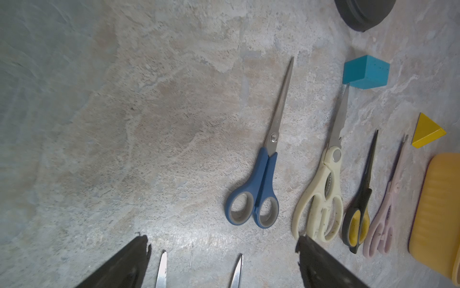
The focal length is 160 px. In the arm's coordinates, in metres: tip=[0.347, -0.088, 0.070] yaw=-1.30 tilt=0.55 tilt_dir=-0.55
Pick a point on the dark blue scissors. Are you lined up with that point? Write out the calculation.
Dark blue scissors: pixel (257, 188)
Spot straight below the gripper: (197, 202)
Offset right in the picture ~ 0.059 m
Offset up in the picture ~ 0.007 m
Picture right, in the arm's axes = (cos(yaw), sin(yaw)) = (cos(-1.30), sin(-1.30)) = (0.267, -0.964)
Picture up, in the arm's axes = (-sin(yaw), cos(yaw)) = (0.964, 0.267)
Move = offset right * picture right + offset up * picture up = 0.059 * (0.267, -0.964) + 0.007 * (0.964, 0.267) = (0.023, -0.055) m
Target = tip + move = (0.347, -0.088) + (0.023, -0.055) = (0.370, -0.143) m
Distance to move = sqrt(0.023**2 + (-0.055)**2) = 0.060 m
Lined up (within 0.02 m)? 0.060 >= 0.02, so no
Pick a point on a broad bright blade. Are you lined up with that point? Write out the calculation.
Broad bright blade: pixel (339, 123)
Spot straight below the gripper: (197, 202)
Offset right in the picture ~ 0.181 m
Offset up in the picture ~ 0.071 m
Picture right, in the arm's axes = (cos(yaw), sin(yaw)) = (cos(-1.30), sin(-1.30)) = (0.267, -0.964)
Picture up, in the arm's axes = (-sin(yaw), cos(yaw)) = (0.964, 0.267)
Move = offset right * picture right + offset up * picture up = 0.181 * (0.267, -0.964) + 0.071 * (0.964, 0.267) = (0.117, -0.156) m
Target = tip + move = (0.347, -0.088) + (0.117, -0.156) = (0.464, -0.244) m
Distance to move = sqrt(0.117**2 + (-0.156)**2) = 0.195 m
Lined up (within 0.02 m)? 0.195 >= 0.02, so no
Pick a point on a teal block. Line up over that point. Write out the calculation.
Teal block: pixel (366, 71)
Spot straight below the gripper: (197, 202)
Offset right in the picture ~ 0.191 m
Offset up in the picture ~ 0.126 m
Picture right, in the arm's axes = (cos(yaw), sin(yaw)) = (cos(-1.30), sin(-1.30)) = (0.267, -0.964)
Picture up, in the arm's axes = (-sin(yaw), cos(yaw)) = (0.964, 0.267)
Move = offset right * picture right + offset up * picture up = 0.191 * (0.267, -0.964) + 0.126 * (0.964, 0.267) = (0.172, -0.150) m
Target = tip + move = (0.347, -0.088) + (0.172, -0.150) = (0.519, -0.238) m
Distance to move = sqrt(0.172**2 + (-0.150)**2) = 0.228 m
Lined up before moving (within 0.02 m)? 0.228 >= 0.02, so no
